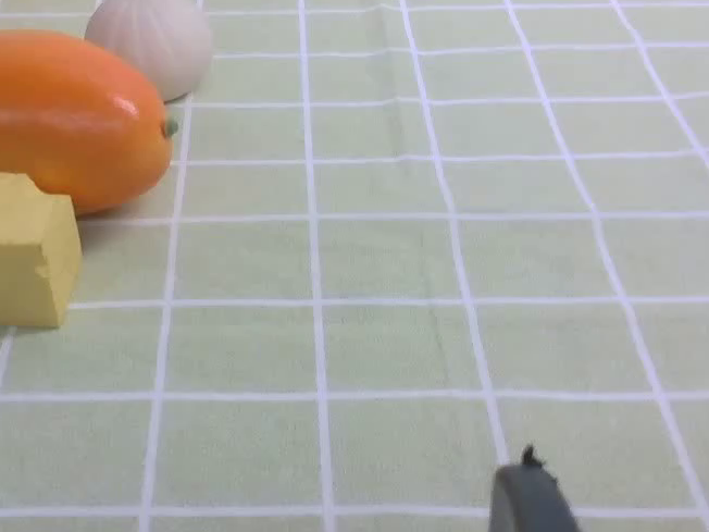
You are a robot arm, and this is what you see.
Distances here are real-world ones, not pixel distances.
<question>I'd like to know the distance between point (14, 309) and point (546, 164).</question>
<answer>approx 19.3 centimetres</answer>
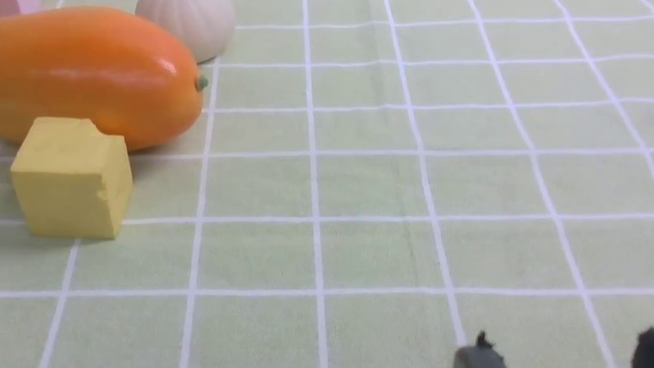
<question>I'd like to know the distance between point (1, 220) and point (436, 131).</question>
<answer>approx 19.2 centimetres</answer>
